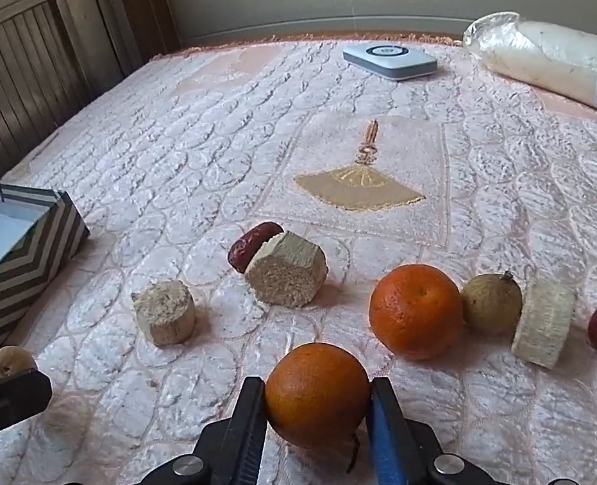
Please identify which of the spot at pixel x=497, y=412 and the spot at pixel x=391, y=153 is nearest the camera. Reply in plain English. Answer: The spot at pixel x=497, y=412.
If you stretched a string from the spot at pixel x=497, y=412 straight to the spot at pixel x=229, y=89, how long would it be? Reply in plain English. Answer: Looks like 0.368 metres.
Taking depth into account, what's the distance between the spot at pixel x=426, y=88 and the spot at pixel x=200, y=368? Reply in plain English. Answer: Approximately 0.293 metres.
